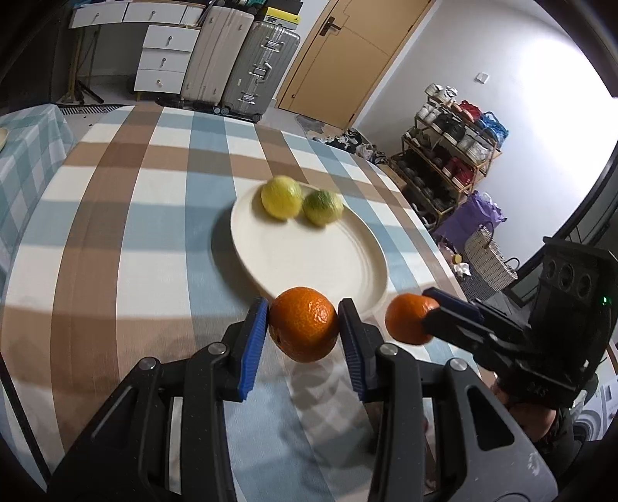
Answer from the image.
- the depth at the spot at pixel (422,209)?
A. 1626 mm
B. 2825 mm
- A
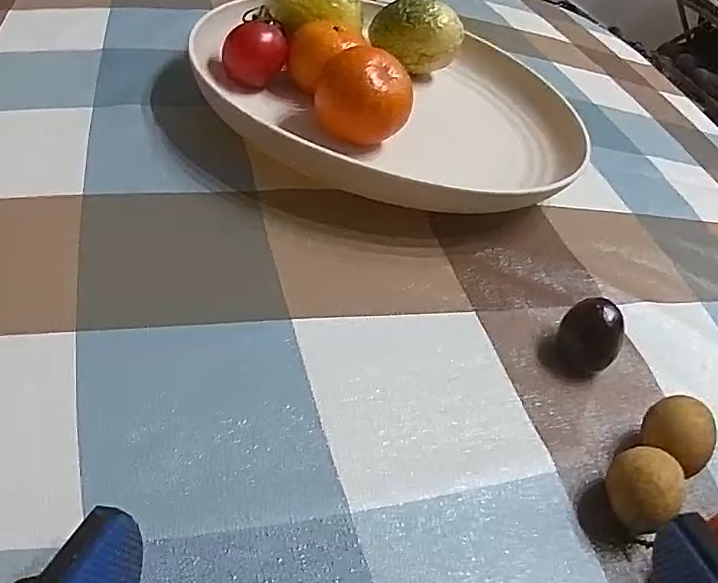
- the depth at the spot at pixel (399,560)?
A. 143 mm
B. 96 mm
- A
